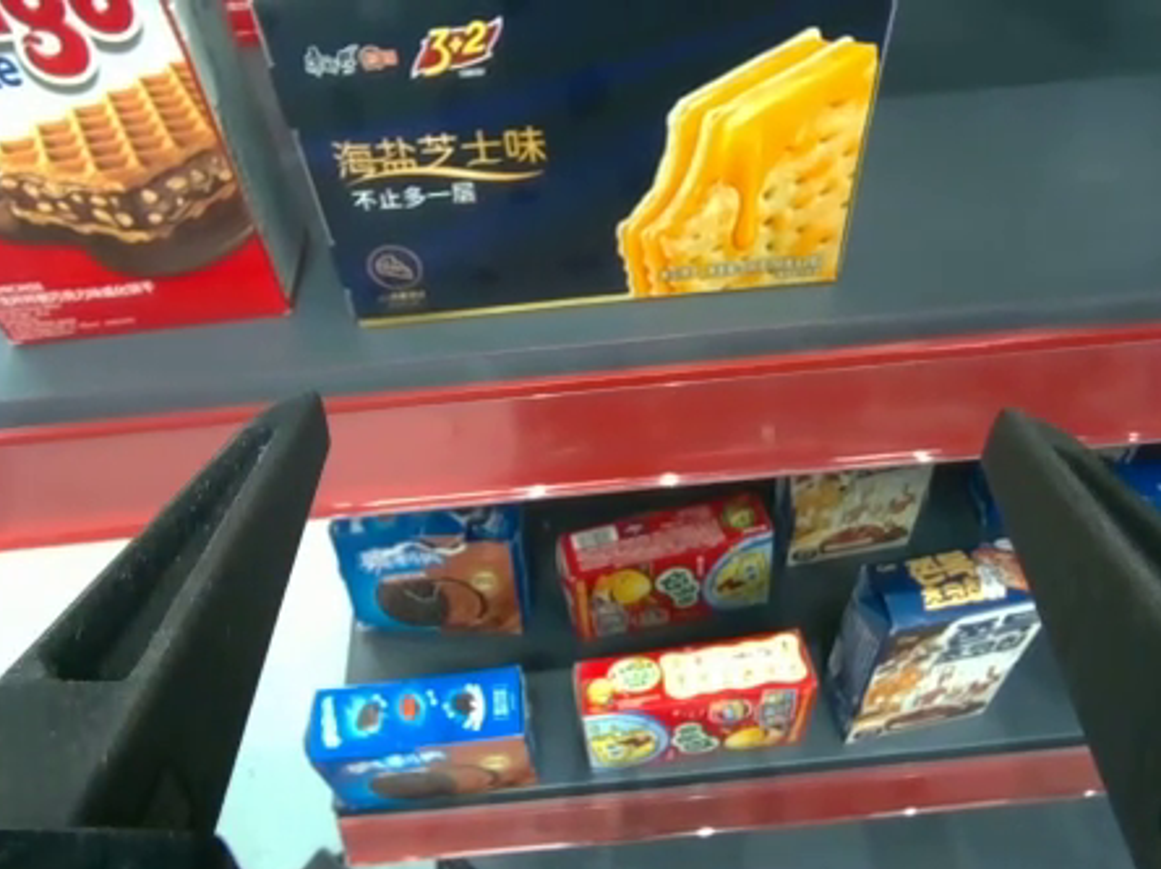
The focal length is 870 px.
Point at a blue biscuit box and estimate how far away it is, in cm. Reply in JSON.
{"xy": [416, 739], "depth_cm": 49.4}
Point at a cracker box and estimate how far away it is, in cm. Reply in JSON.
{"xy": [700, 700], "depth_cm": 52.3}
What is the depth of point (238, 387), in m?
0.256
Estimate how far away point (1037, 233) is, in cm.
28.5
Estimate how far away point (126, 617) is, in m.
0.087
